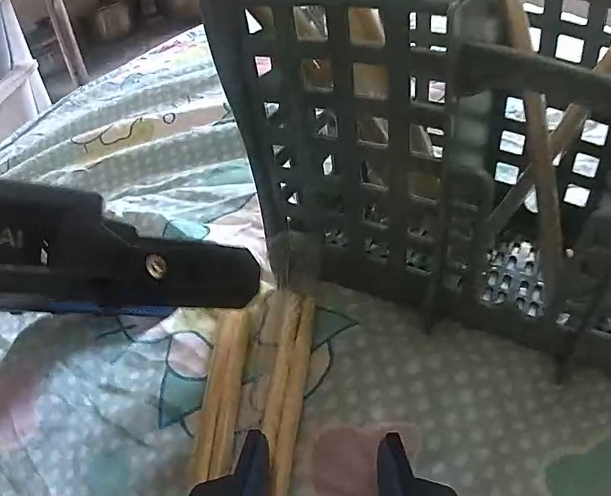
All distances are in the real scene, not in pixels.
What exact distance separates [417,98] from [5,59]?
84.2cm

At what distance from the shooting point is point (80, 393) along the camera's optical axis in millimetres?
143

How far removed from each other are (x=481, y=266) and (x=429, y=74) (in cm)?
5.9

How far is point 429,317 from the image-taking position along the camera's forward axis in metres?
0.144

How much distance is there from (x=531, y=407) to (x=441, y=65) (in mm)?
100

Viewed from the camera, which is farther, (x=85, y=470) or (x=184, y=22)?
(x=184, y=22)

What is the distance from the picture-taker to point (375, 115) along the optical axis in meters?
0.110

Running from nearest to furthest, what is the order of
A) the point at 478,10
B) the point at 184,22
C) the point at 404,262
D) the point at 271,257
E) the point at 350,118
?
the point at 478,10, the point at 350,118, the point at 404,262, the point at 271,257, the point at 184,22

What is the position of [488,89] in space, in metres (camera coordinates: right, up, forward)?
(0.038, 0.035, 0.090)

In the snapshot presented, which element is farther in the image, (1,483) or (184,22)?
(184,22)

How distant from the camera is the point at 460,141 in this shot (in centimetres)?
10.2

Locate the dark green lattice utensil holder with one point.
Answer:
(553, 154)

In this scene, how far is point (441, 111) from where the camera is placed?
0.328ft

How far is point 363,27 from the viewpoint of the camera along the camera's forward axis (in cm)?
9.9

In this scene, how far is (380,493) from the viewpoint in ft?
0.331

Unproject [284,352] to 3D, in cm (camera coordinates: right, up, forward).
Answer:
(-0.7, -3.2, 13.9)

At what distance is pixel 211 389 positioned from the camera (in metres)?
0.133

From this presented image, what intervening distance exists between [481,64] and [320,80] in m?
0.043
